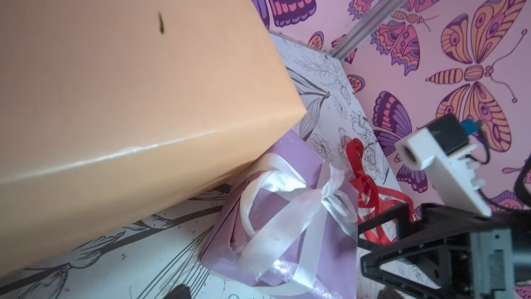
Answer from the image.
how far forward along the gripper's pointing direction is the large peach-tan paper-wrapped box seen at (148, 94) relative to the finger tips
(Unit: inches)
About 0.7 in, forward only.
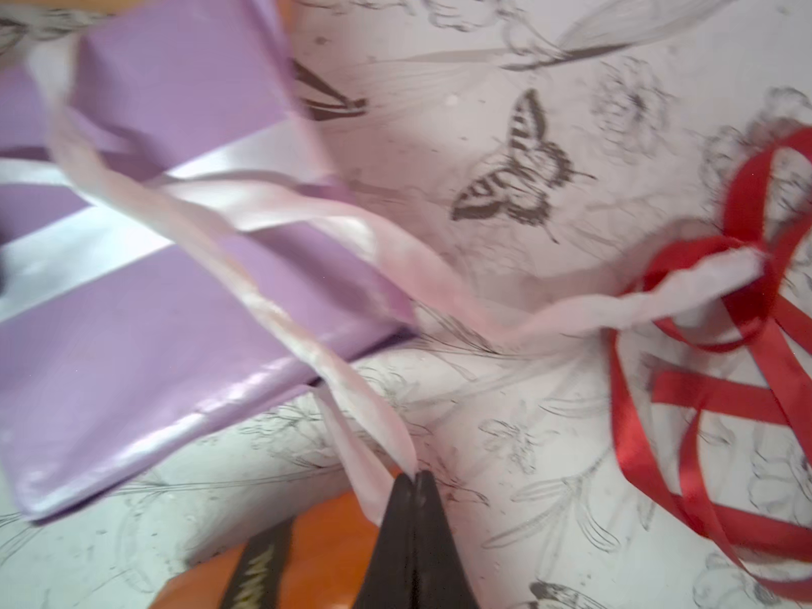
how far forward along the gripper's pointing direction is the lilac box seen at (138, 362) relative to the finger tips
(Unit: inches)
About 1.1 in, forward only.
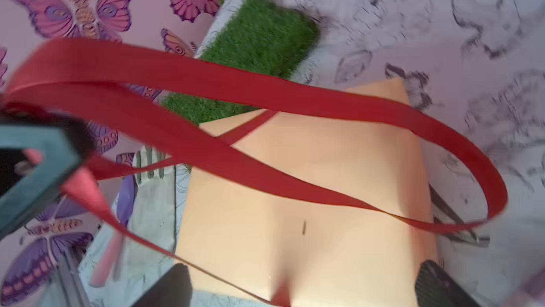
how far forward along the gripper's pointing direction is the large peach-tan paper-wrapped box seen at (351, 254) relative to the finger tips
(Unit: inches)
About 2.7 in, forward only.
